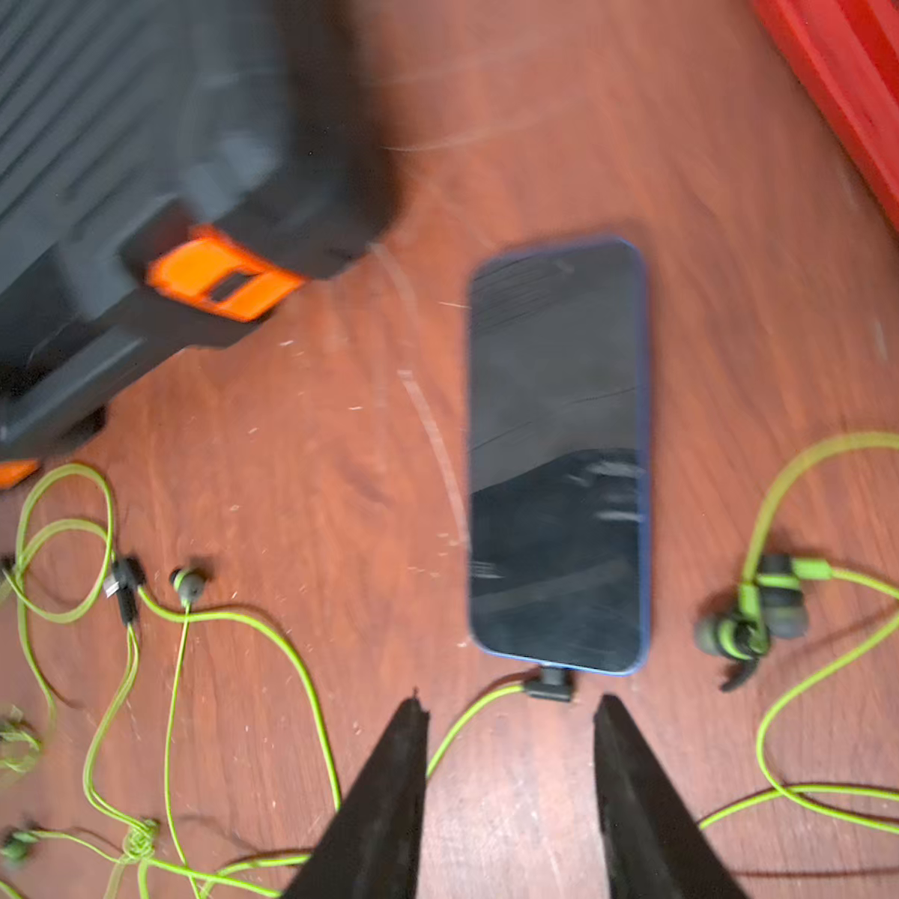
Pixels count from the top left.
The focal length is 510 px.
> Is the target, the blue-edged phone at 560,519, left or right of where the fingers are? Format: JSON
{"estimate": "right"}
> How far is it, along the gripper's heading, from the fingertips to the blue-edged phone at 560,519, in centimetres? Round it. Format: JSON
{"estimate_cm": 10}
